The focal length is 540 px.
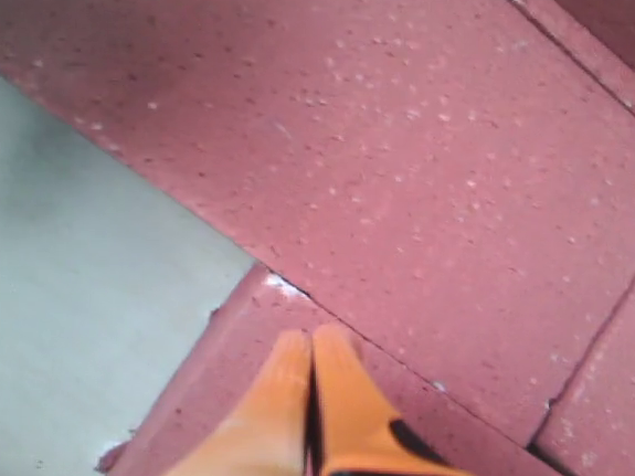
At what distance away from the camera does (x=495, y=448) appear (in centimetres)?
18.5

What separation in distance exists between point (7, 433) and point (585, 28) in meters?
0.247

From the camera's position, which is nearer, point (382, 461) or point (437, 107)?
point (382, 461)

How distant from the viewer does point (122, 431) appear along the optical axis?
0.206m

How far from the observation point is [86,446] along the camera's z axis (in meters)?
0.204

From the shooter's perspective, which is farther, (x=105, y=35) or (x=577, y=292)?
(x=577, y=292)

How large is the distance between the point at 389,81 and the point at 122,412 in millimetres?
153

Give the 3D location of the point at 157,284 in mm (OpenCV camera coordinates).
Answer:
(-60, 17, 206)

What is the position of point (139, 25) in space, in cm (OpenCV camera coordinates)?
(-5.1, -6.1, 15.6)

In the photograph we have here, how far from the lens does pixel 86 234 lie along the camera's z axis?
0.199m

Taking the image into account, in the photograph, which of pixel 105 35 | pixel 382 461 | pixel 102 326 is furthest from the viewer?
pixel 102 326

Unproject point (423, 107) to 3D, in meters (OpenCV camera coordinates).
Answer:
(0.034, -0.042, 0.176)

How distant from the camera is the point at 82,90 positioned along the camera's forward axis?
6.05 inches

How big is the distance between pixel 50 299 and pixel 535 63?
188 millimetres

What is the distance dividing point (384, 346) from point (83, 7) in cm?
13.5

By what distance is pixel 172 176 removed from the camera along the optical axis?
16.0cm

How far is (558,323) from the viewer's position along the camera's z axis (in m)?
0.189

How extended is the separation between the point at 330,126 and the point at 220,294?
3.20 inches

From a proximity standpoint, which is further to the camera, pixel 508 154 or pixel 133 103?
pixel 508 154

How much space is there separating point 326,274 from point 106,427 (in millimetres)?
105

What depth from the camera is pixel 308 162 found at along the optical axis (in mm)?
168

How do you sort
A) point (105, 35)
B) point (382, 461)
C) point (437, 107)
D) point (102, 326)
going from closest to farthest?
point (382, 461)
point (105, 35)
point (437, 107)
point (102, 326)

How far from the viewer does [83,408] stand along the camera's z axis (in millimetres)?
203
